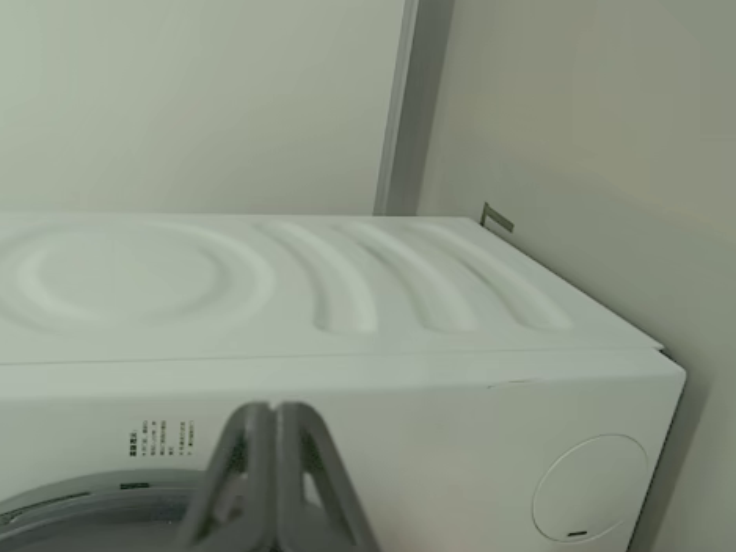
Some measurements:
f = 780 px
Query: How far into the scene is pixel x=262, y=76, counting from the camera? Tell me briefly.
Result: Depth: 0.729 metres.
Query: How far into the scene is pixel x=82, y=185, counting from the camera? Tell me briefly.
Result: Depth: 0.733 metres.
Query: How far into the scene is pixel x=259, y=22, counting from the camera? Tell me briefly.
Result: Depth: 0.726 metres.
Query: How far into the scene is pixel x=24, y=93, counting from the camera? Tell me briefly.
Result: Depth: 0.661 metres.
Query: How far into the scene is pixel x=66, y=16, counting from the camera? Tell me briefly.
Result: Depth: 0.651 metres.
